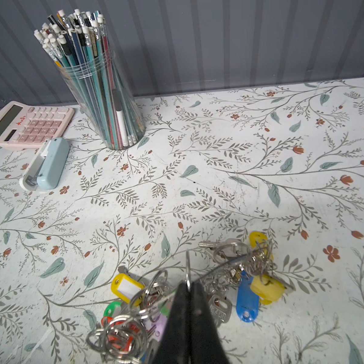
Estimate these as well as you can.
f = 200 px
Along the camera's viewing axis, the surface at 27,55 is 19.0 inches out.
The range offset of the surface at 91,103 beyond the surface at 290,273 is 4.1 inches.
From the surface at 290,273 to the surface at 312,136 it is 8.4 inches.
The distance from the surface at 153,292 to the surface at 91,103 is 10.8 inches.
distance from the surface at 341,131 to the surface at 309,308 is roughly 10.2 inches
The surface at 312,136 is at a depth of 12.6 inches.
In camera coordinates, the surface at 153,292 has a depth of 9.3 inches.
